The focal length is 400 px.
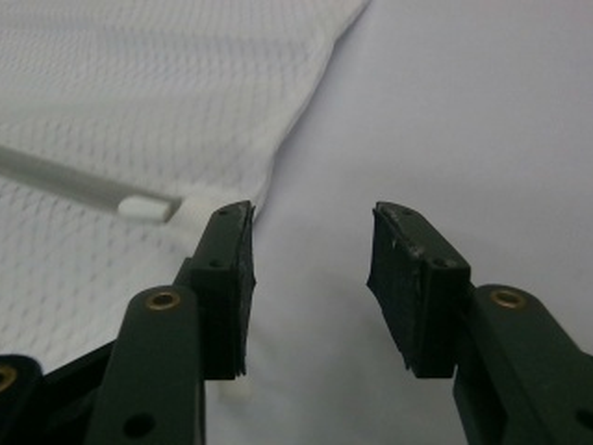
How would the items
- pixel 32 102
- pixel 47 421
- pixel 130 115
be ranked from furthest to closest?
pixel 32 102 → pixel 130 115 → pixel 47 421

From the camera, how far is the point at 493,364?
0.061 meters

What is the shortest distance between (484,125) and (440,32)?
0.218 ft

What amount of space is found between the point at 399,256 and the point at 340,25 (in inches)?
6.58

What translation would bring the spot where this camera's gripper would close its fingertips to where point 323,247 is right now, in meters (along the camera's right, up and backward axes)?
(0.002, 0.000, -0.023)

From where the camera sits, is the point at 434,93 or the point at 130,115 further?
the point at 130,115

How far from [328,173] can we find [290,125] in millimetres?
32

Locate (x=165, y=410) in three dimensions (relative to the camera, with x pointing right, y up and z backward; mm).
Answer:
(-16, -23, -48)

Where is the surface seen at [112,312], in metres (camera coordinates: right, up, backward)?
(-0.057, -0.028, -0.123)

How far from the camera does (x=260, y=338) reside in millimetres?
121

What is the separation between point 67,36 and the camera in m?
0.263

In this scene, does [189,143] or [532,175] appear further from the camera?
[189,143]

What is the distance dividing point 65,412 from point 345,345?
74 mm

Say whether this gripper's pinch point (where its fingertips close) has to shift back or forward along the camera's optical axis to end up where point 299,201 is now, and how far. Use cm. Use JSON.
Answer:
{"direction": "forward", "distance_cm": 3.6}

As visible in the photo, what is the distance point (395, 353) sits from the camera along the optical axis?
0.111 metres

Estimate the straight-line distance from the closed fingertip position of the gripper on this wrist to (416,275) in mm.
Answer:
38

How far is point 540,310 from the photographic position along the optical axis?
6.8 centimetres

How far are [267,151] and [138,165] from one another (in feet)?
0.188

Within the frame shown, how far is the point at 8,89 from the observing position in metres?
0.240

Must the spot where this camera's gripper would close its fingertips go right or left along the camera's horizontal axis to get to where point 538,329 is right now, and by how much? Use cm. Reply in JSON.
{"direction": "right", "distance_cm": 3.1}

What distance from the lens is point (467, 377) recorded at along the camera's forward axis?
71mm

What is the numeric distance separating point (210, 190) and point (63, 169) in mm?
76

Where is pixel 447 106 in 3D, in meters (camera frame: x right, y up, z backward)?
(0.061, 0.047, -0.163)

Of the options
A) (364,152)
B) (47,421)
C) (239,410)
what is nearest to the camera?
(47,421)

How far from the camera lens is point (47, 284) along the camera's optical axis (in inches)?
5.58

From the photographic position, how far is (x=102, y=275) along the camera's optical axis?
0.138 metres

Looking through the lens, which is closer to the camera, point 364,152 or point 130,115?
point 364,152
